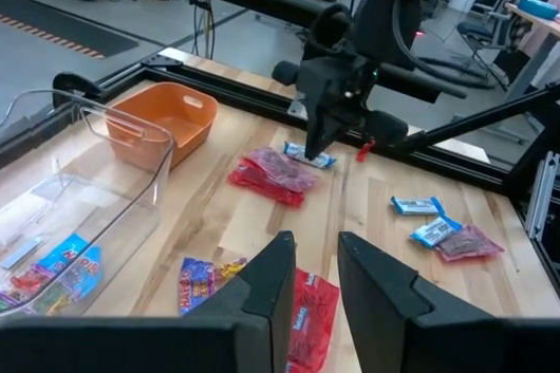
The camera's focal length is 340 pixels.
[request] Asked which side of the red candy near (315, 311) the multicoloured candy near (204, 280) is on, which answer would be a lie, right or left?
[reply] right
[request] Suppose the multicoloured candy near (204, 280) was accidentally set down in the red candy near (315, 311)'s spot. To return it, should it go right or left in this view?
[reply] left
